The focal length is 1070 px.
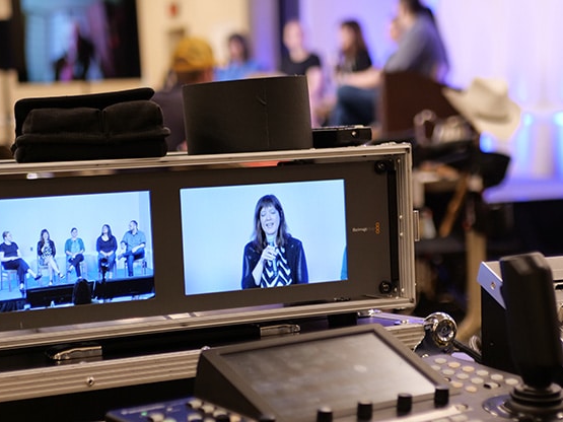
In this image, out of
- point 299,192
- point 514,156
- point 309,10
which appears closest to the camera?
point 299,192

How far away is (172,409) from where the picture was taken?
3.93ft

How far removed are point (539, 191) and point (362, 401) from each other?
5.40 metres

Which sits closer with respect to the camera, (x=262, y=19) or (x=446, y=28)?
(x=446, y=28)

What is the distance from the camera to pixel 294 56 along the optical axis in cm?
894

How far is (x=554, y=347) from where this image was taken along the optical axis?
3.70 ft

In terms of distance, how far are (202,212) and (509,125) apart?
3.55 metres

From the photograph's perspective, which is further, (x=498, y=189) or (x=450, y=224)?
(x=498, y=189)

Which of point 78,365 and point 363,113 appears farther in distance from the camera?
point 363,113

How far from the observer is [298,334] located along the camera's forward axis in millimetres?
1379

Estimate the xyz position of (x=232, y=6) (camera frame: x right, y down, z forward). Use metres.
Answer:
(-0.52, -2.20, 11.58)

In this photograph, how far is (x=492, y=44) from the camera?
7730 millimetres

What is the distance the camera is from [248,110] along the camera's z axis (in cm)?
149

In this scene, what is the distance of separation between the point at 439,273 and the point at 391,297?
337cm

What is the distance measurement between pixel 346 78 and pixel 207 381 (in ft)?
21.6

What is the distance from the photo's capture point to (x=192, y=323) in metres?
1.42

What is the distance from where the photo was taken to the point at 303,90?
1.55 metres

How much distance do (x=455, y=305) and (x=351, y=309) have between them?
293 cm

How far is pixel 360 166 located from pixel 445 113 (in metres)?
4.76

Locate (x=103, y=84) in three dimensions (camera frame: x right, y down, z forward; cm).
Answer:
(-177, -126, 1084)

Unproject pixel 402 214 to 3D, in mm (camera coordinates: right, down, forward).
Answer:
(174, 5, 1534)

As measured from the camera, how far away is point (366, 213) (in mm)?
1525

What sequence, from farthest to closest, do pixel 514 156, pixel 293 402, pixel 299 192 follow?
1. pixel 514 156
2. pixel 299 192
3. pixel 293 402
